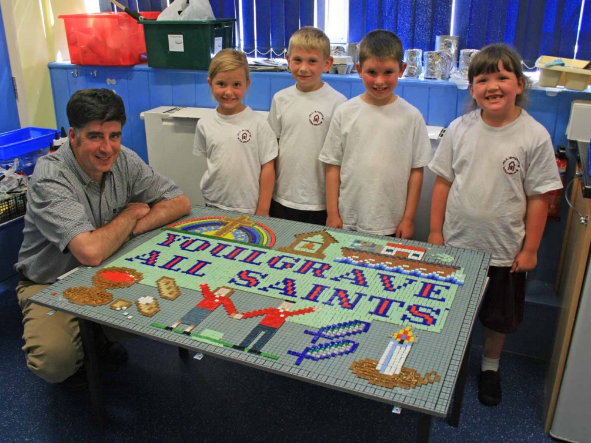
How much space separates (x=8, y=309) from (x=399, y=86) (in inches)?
86.9

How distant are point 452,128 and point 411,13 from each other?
3.72 ft

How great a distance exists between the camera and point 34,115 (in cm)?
345

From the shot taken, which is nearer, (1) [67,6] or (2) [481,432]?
(2) [481,432]

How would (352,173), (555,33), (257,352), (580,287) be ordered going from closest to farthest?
1. (257,352)
2. (580,287)
3. (352,173)
4. (555,33)

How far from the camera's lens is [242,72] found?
2228mm

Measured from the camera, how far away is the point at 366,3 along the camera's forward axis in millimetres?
2903

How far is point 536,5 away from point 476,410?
6.08 ft

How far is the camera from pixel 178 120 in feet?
9.93

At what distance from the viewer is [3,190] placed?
7.95ft

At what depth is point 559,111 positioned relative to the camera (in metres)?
2.45

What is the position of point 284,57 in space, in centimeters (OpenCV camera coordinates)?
(-6, -94, 319)

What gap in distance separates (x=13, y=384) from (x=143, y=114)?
5.17 ft

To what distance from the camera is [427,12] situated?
281 centimetres

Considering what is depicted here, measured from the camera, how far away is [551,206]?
2450 millimetres

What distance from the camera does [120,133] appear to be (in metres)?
1.93

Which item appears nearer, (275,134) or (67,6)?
(275,134)

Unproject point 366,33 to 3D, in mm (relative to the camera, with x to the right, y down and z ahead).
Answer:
(372, -993, 2935)

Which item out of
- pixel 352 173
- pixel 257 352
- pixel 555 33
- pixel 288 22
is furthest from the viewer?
pixel 288 22

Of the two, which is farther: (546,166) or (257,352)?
(546,166)

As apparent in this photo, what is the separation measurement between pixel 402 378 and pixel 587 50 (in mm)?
2097

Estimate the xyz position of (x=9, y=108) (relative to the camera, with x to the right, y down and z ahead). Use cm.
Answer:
(-170, -67, 329)

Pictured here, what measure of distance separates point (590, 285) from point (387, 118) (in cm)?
89
